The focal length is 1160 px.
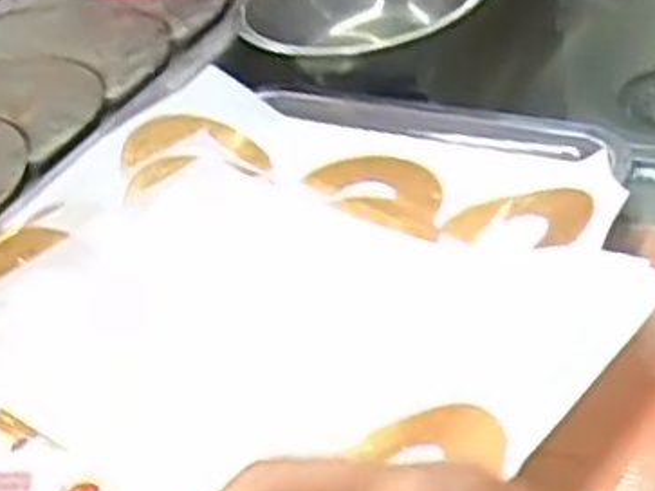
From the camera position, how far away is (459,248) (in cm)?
59.2

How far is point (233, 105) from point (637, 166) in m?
0.25

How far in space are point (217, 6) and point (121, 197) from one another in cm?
22.3

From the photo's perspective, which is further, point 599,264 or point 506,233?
point 506,233

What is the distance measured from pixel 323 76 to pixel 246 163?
0.273 ft

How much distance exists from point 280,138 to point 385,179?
0.09 metres

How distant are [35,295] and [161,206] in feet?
0.31

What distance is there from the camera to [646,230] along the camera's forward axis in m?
0.58

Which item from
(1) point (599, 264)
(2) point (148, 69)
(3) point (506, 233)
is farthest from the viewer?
(2) point (148, 69)

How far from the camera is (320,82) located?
730 millimetres

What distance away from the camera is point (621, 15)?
39.81 inches

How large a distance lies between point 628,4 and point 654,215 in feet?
1.49

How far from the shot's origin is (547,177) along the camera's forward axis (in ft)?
2.05

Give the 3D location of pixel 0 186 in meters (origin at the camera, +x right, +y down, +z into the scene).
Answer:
(-0.184, -0.033, 0.656)

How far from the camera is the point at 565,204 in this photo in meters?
0.57

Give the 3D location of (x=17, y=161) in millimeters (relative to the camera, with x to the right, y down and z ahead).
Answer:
(-180, -49, 676)

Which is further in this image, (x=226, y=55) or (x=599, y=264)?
(x=226, y=55)

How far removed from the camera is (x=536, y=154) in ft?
2.06

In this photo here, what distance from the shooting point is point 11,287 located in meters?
0.58

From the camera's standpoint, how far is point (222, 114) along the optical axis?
0.70m

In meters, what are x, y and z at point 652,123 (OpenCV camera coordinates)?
(0.222, -0.084, 0.789)

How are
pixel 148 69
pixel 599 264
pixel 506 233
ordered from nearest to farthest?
pixel 599 264
pixel 506 233
pixel 148 69
